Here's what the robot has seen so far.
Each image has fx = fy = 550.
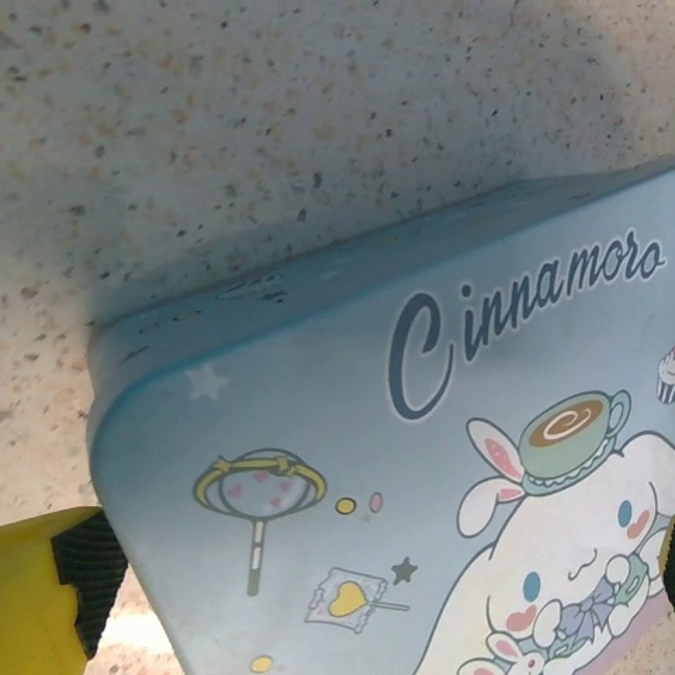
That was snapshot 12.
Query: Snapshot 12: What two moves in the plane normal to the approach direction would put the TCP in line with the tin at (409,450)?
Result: Right: 0.004 meters, then up: 0.008 meters
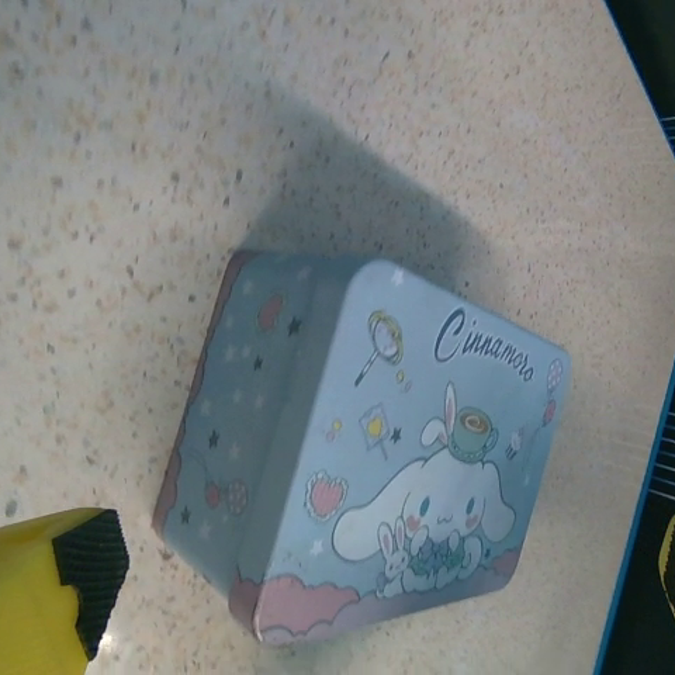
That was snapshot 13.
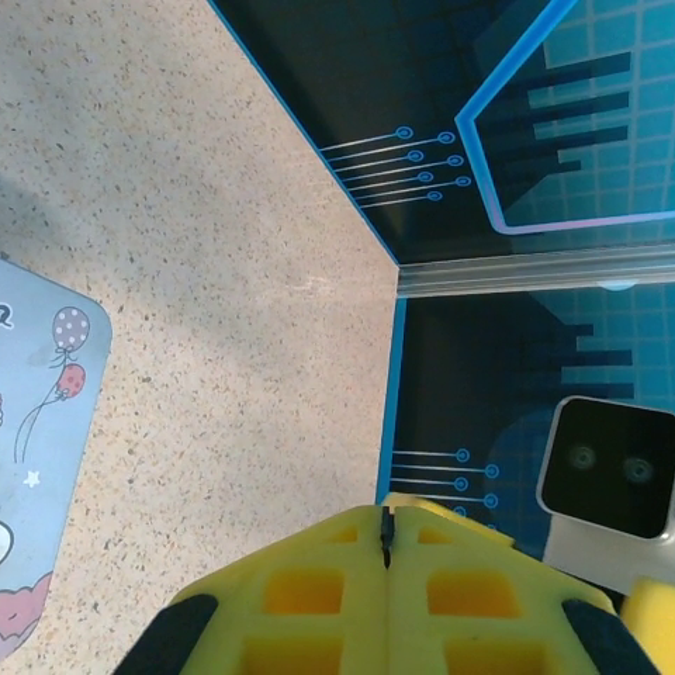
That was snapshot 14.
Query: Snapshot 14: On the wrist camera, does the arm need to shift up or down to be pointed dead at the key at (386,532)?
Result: Up
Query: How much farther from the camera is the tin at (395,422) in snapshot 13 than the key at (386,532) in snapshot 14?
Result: 0.115 meters
